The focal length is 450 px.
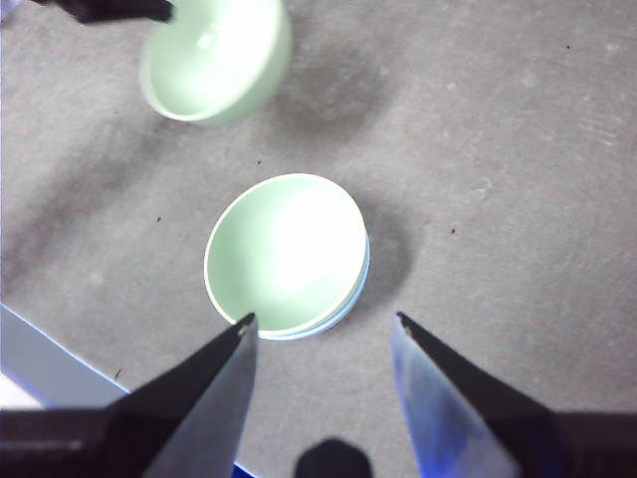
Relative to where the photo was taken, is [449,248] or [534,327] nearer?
[534,327]

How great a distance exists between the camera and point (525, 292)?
1.207 ft

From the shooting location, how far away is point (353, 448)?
1.134 feet

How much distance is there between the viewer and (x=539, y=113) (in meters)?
0.435

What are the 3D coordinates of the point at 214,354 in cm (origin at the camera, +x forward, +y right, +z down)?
(10.2, -2.5, 2.6)

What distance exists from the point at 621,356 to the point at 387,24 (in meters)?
0.419

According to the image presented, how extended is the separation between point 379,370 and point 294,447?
0.090 m

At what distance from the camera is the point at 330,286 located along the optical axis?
15.32 inches

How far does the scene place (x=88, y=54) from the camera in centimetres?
63.1

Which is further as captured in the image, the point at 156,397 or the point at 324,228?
the point at 324,228

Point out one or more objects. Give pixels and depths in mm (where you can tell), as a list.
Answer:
- pale strip [39, 363]
- green bowl [286, 251]: 411 mm

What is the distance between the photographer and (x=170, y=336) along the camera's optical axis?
42.0cm

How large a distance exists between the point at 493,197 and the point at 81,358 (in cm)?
41.5

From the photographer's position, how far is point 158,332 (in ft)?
1.391

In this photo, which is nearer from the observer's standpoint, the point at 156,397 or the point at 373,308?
the point at 156,397

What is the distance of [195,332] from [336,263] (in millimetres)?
147

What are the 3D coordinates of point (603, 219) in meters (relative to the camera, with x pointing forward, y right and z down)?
(0.379, 0.233, -0.015)

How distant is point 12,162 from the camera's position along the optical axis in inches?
22.38
